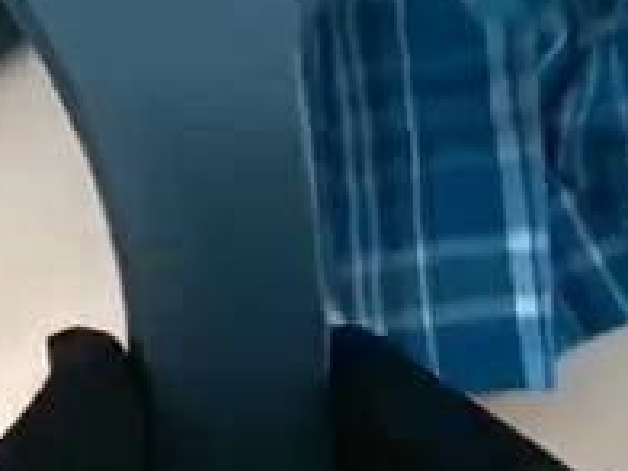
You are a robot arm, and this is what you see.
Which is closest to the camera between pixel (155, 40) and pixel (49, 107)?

Pixel (155, 40).

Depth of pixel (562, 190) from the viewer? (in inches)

~13.1 inches.

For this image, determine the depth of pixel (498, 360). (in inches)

~12.4 inches.

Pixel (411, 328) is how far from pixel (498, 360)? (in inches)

~1.0 inches.

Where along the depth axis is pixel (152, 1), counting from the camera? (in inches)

~3.4 inches.

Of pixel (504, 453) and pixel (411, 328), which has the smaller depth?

Pixel (504, 453).

